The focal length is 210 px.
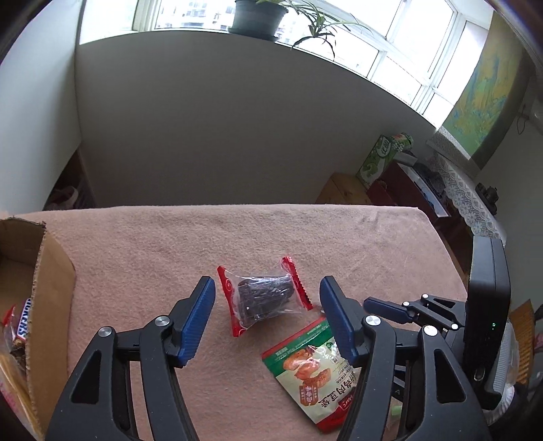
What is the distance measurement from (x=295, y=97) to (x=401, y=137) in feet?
1.630

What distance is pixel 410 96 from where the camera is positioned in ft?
4.484

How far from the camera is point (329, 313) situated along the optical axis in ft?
0.299

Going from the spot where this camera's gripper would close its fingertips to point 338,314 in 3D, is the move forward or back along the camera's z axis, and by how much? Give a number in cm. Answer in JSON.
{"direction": "back", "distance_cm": 5.0}

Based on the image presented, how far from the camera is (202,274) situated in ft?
0.582

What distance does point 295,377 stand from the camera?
134 mm

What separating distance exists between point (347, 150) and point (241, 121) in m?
0.456

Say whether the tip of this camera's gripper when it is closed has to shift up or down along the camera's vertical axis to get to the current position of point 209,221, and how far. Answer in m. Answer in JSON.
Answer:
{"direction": "up", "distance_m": 0.039}

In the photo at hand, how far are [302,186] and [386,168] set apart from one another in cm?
37.7

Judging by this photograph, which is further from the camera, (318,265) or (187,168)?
(187,168)

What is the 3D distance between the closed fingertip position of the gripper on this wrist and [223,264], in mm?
73

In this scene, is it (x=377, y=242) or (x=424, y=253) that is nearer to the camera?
(x=377, y=242)

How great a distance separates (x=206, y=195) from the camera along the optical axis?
0.773 metres

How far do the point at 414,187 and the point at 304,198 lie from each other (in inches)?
19.57

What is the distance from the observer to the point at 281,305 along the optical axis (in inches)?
5.60

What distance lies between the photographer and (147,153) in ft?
1.825

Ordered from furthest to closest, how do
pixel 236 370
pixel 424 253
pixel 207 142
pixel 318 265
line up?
1. pixel 207 142
2. pixel 424 253
3. pixel 318 265
4. pixel 236 370

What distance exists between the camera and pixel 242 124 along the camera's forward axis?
589 mm

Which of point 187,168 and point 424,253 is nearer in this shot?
point 424,253

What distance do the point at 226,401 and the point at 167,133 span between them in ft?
2.110

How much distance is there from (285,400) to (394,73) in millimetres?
2046

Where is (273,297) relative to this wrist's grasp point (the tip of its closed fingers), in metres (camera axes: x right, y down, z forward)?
(0.004, 0.017, 0.012)

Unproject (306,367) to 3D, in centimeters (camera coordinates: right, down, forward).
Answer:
(3.2, 11.7, 14.0)

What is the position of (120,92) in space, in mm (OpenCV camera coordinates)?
(-401, -362, 372)

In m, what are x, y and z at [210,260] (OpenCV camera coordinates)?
(-0.053, 0.033, 0.188)

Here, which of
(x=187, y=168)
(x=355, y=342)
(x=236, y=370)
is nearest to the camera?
(x=355, y=342)

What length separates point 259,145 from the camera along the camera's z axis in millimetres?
668
